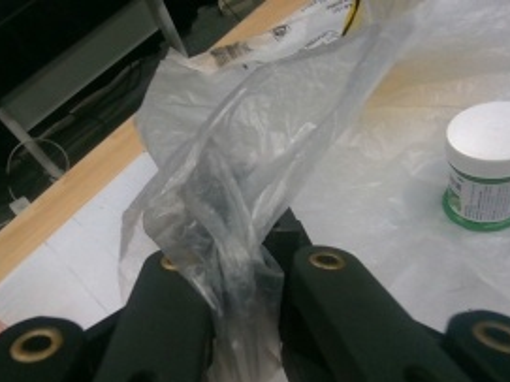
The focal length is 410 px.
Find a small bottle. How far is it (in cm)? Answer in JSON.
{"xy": [497, 132], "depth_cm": 18.7}
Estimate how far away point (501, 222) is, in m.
0.212
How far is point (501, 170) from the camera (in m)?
0.182
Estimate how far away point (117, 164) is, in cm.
41.2
